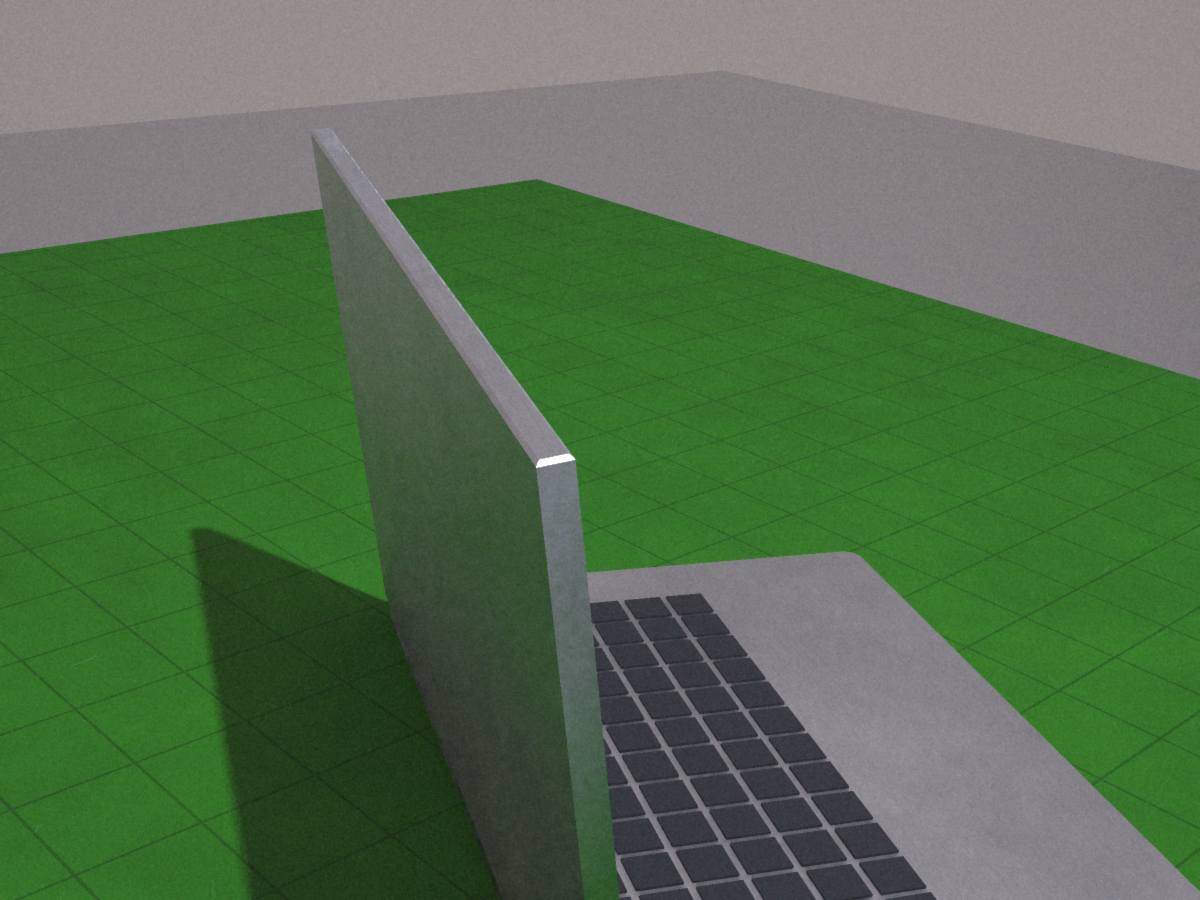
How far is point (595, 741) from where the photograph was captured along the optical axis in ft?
1.102

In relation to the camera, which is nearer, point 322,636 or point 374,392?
point 374,392

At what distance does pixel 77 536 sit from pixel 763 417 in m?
0.399

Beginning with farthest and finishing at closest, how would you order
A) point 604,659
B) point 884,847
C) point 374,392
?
point 604,659 > point 374,392 > point 884,847

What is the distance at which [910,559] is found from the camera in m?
0.763

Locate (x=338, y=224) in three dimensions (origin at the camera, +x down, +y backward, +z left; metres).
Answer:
(-0.081, -0.563, 0.093)

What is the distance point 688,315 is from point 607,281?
93mm

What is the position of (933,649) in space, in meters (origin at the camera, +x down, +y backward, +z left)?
(0.083, -0.655, -0.139)

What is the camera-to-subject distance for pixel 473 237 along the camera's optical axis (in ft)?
4.180

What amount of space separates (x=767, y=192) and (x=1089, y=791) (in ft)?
12.955

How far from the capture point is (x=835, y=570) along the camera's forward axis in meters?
0.719

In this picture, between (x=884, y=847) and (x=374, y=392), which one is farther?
(x=374, y=392)

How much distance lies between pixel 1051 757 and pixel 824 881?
12.6cm

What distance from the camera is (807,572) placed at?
2.345 ft

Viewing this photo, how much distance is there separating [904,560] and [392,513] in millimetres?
288

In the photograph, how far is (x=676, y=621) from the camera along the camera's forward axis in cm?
66.1

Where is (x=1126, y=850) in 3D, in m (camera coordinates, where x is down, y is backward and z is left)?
(0.135, -0.532, -0.178)

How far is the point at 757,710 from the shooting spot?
1.966ft

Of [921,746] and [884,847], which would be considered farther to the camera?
[921,746]

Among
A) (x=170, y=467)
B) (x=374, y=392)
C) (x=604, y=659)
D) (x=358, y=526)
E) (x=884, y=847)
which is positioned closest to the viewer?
(x=884, y=847)

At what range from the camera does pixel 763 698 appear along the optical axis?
608mm

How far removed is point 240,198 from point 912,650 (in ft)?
11.622

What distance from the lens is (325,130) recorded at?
0.590 metres
